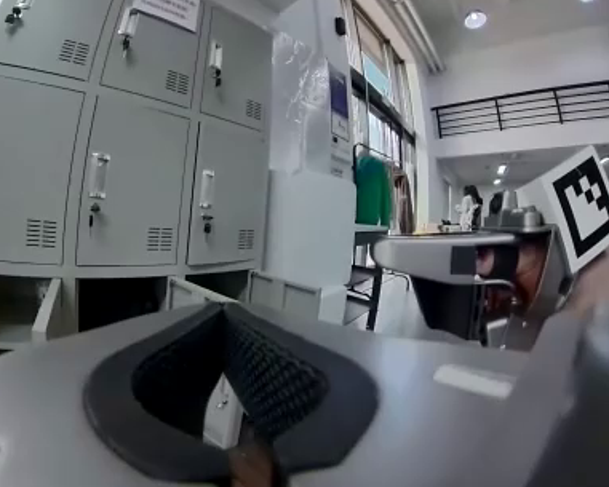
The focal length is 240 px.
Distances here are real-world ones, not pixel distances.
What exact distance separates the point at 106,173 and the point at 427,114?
6.969 m

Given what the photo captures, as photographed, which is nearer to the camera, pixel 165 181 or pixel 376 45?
pixel 165 181

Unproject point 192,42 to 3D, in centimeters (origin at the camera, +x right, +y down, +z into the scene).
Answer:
(-30.1, -60.6, 50.7)

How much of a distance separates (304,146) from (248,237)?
530mm

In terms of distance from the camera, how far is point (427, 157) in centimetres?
530.4

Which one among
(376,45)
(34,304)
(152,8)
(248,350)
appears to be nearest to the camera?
(248,350)

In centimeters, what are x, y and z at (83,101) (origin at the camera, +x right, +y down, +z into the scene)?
(-48.6, -31.2, 32.7)

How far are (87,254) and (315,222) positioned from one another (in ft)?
2.595

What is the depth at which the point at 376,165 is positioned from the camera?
232.4 centimetres

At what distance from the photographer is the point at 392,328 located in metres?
2.235

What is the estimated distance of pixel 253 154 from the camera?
759 millimetres

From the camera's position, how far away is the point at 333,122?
195.8cm

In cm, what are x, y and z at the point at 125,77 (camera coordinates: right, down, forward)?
(-42.4, -40.8, 38.8)

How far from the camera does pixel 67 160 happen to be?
33.4 centimetres

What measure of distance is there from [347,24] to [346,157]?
267.1 cm

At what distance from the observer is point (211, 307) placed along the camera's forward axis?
10.3 cm

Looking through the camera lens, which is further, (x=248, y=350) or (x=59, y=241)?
(x=59, y=241)

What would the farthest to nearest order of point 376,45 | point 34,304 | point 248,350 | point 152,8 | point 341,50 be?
point 376,45 > point 341,50 > point 34,304 > point 152,8 > point 248,350

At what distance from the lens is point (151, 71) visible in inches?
17.15

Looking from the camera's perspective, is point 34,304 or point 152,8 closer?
point 152,8

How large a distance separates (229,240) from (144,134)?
40.4 cm

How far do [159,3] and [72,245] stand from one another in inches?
29.17

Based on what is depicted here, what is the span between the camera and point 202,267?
0.668 m
